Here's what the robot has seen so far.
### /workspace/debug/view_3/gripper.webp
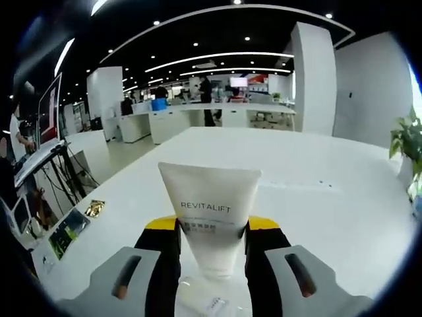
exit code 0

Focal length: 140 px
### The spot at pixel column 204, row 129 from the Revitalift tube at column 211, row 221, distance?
83.8 centimetres

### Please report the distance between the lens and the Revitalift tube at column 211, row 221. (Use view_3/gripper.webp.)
8.3 centimetres

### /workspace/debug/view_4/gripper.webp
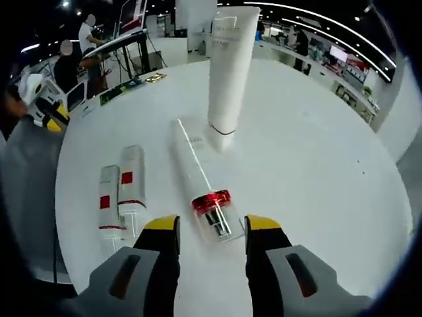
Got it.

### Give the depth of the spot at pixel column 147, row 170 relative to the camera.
17.9 centimetres

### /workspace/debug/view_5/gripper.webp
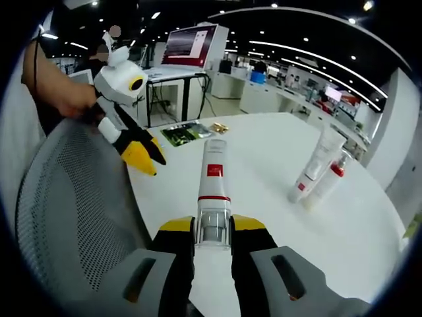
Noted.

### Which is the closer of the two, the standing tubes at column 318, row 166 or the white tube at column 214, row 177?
The white tube

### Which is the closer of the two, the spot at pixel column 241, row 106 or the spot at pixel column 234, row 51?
The spot at pixel column 241, row 106

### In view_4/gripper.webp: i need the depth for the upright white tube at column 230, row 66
11.1 centimetres

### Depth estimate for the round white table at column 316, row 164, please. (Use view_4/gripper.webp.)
20.0 centimetres

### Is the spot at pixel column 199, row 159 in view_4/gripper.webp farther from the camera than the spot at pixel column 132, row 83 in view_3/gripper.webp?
No

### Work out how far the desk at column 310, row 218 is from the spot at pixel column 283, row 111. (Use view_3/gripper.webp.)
213.6 centimetres

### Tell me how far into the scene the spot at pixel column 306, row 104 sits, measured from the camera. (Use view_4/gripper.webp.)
34.2 centimetres

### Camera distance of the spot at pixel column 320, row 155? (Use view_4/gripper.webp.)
21.4 centimetres

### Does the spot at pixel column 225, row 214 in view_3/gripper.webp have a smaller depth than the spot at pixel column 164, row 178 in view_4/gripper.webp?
Yes

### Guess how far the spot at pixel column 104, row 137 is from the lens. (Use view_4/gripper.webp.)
21.3 centimetres

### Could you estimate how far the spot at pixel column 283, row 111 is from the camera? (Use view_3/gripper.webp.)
194.3 centimetres

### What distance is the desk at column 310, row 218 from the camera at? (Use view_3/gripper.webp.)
21.8 centimetres

